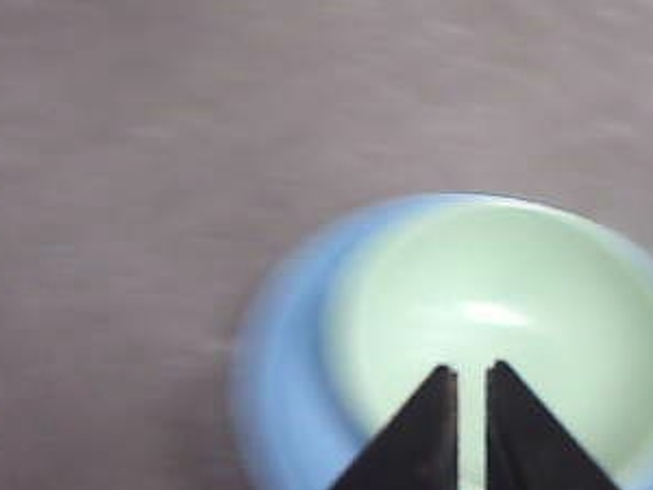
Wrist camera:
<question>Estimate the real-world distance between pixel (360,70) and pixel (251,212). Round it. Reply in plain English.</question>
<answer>Somewhere around 12 cm.</answer>
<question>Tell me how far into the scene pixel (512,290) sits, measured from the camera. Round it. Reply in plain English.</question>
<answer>Pixel (512,290) sits about 42 cm away.</answer>
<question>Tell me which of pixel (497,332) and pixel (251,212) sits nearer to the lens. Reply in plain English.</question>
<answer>pixel (497,332)</answer>
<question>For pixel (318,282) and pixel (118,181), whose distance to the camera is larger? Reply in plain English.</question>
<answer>Pixel (118,181) sits farther back.</answer>
